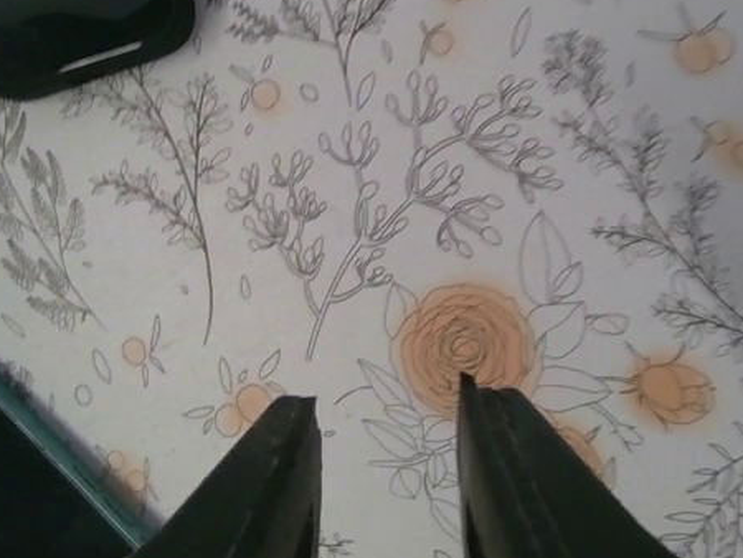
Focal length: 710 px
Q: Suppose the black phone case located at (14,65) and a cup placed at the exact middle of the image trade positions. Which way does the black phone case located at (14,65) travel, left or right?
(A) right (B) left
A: A
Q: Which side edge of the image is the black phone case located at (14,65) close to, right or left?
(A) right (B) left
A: B
